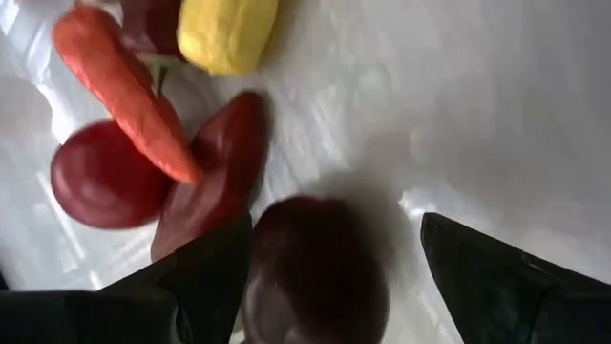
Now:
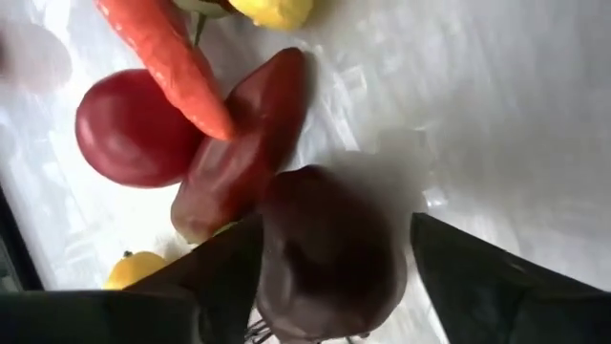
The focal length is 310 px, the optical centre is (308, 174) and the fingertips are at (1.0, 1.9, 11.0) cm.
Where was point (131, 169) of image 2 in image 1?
[108, 214]
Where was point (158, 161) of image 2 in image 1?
[133, 204]
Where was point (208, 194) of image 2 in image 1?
[183, 234]
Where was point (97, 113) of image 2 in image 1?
[71, 165]
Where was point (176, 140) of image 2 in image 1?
[147, 183]
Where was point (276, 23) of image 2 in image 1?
[228, 72]
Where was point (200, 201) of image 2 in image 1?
[175, 239]
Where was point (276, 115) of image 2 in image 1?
[238, 153]
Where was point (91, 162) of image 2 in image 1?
[68, 212]
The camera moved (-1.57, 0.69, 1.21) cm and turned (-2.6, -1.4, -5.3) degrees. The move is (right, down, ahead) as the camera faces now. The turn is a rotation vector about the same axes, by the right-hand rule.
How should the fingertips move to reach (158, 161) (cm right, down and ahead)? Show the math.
In image 1: (133, 204)
Lens distortion: small, but the shift is too small to rely on once the turn is undone
Depth by eye ≈ 16.4 cm
Right of the camera = (x - centre x) * depth / focal length = (158 - 308) * 16.4 / 310 = -7.9 cm
Down from the camera = (y - centre y) * depth / focal length = (161 - 174) * 16.4 / 310 = -0.7 cm
From the fingertips = (right, down, depth) - fingertips = (-7.9, -0.7, 16.4) - (1.0, 1.9, 11.0) = (-8.9, -2.6, 5.4) cm
Between the fingers? no
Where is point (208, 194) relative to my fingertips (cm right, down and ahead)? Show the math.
In image 1: (183, 234)
Lens distortion: small
Corrected for the turn = (183, 234) rotated by (2.6, 1.4, 5.3) degrees = (188, 208)
Disparity in x = 188 - 208 = -20 px
Pixels from centre = 188 - 308 = -120 px
Depth = (focal length * move right - pixels from centre * move ahead) / disparity = (310 * (-1.57) - (-120) * 1.21) / (-20) = (-486.7 - (-145.2)) / (-20) = -341.5 / (-20) = 17.1 cm
Right of the camera = (x - centre x) * depth / focal length = (208 - 308) * 17.1 / 310 = -5.5 cm
Down from the camera = (y - centre y) * depth / focal length = (194 - 174) * 17.1 / 310 = 1.1 cm
From the fingertips = (right, down, depth) - fingertips = (-5.5, 1.1, 17.1) - (1.0, 1.9, 11.0) = (-6.5, -0.8, 6.1) cm
Between the fingers? no
